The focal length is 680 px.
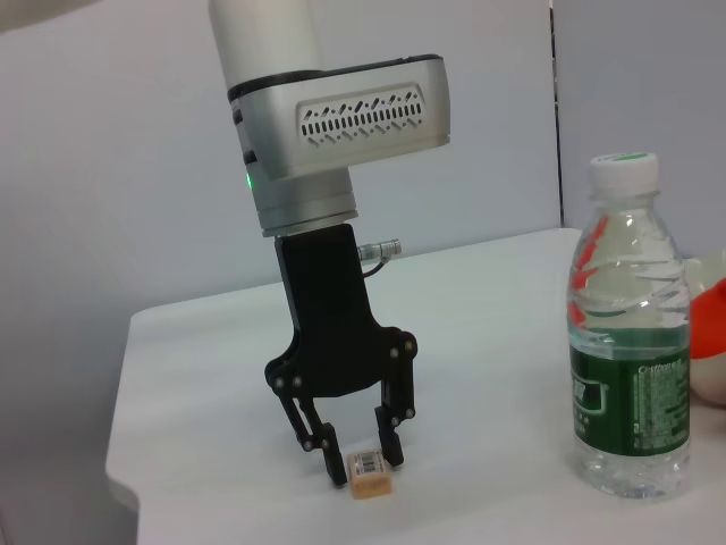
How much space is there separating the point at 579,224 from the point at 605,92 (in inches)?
7.47

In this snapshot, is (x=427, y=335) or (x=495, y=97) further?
(x=495, y=97)

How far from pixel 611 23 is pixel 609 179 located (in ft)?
1.76

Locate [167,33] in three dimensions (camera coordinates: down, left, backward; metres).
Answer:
(-0.276, 0.233, -0.795)

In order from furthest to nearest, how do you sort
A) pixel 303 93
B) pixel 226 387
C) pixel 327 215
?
pixel 226 387, pixel 327 215, pixel 303 93

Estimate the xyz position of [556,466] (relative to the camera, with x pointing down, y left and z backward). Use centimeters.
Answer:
(11.4, -11.1, -41.2)

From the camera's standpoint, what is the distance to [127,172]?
2.693 feet

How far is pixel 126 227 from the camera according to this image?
83.5 cm

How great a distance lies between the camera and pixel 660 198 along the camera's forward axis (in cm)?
78.1

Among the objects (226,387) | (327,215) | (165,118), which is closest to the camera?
(327,215)

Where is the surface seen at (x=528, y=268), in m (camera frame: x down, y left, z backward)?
(-0.006, -0.187, -0.816)

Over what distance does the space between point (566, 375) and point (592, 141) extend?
17.52 inches

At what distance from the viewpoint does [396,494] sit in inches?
15.87

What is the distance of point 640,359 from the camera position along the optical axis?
0.35 metres

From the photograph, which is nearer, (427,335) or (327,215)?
(327,215)

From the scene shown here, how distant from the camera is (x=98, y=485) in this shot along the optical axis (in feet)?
2.96

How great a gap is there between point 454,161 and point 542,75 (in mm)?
162

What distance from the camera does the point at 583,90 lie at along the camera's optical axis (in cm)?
86.9

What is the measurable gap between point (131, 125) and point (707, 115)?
2.055 ft

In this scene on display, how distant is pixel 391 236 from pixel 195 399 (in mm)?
426

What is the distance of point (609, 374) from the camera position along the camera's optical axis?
0.36m

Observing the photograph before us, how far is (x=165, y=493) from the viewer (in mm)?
434

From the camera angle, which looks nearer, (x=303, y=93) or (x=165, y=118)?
(x=303, y=93)
